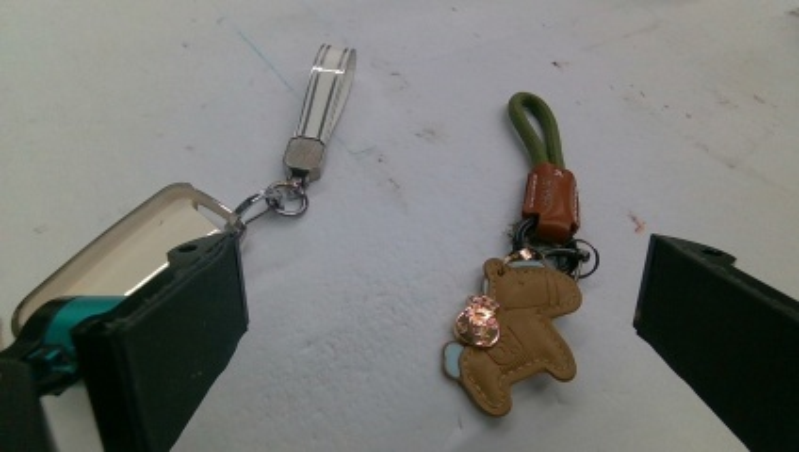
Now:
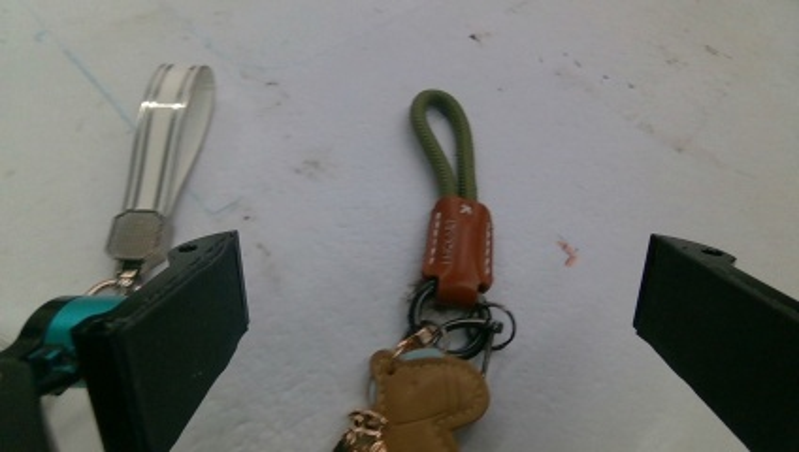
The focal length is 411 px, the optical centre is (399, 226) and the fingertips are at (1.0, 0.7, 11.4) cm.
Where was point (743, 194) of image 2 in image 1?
[786, 206]
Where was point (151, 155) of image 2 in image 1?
[317, 103]
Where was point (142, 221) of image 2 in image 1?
[309, 145]
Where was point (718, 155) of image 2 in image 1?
[765, 175]
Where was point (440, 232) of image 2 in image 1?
[537, 186]
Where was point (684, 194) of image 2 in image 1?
[735, 198]
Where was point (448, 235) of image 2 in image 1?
[545, 187]
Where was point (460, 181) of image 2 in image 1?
[550, 158]
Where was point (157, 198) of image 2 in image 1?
[320, 132]
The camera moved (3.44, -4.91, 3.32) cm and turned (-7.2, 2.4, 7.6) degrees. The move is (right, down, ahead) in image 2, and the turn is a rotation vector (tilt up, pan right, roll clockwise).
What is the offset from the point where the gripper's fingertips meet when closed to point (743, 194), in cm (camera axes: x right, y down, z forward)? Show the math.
Match in image 1: (786, 206)
Lens distortion: small
Corrected for the turn = (786, 206) rotated by (7.2, -2.4, -7.6) degrees = (753, 106)
Parallax in y = 106 - 194 = -88 px
Pixels from centre = 106 - 226 = -120 px
Depth = (focal length × move down - pixels from centre × move ahead) / parallax = (411 × (-4.91) - (-120) × 3.32) / (-88) = (-2018.01 - (-398.4)) / (-88) = -1619.61 / (-88) = 18.4 cm
Right of the camera ≈ 15.6 cm
Down from the camera ≈ -1.4 cm
Offset = (right, down, depth) - fingertips = (15.6, -1.4, 18.4) - (1.0, 0.7, 11.4) = (14.6, -2.1, 7.0) cm
Would the fingertips close on that exact spot? no
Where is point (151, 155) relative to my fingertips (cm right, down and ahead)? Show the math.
Match in image 1: (317, 103)
Lens distortion: small
Corrected for the turn = (317, 103) rotated by (7.2, -2.4, -7.6) degrees = (275, 57)
Parallax in x = 275 - 151 = 124 px
Pixels from centre = 275 - 399 = -124 px
Depth = (focal length × move right - pixels from centre × move ahead) / parallax = (411 × 3.44 - (-124) × 3.32) / 124 = (1413.84 - (-411.68)) / 124 = 1825.52 / 124 = 14.7 cm
Right of the camera = (x - centre x) × depth / focal length = (151 - 399) × 14.7 / 411 = -8.9 cm
Down from the camera = (y - centre y) × depth / focal length = (155 - 226) × 14.7 / 411 = -2.5 cm
Offset = (right, down, depth) - fingertips = (-8.9, -2.5, 14.7) - (1.0, 0.7, 11.4) = (-9.9, -3.2, 3.3) cm
Would the fingertips close on that exact spot? no
